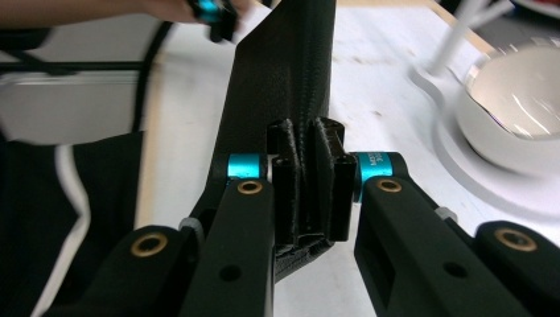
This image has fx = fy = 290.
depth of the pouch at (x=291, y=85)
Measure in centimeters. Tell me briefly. The range from the camera to the pouch at (x=291, y=85) is 13.1 centimeters.
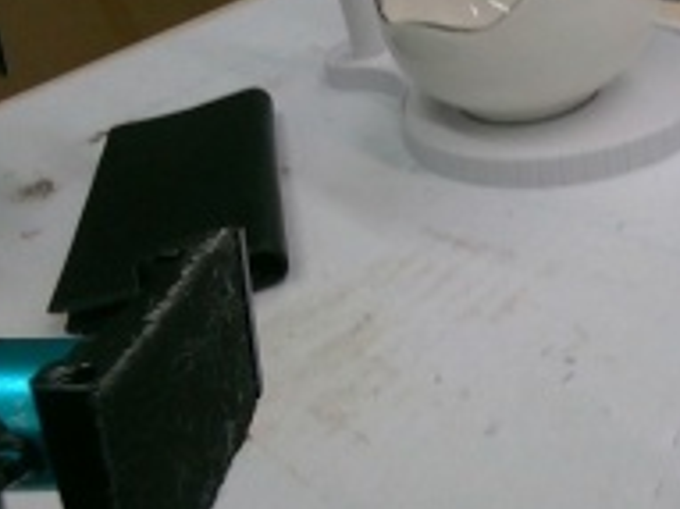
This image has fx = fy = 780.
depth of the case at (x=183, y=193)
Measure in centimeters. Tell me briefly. The range from the camera to the case at (x=183, y=193) is 38.7 centimeters.
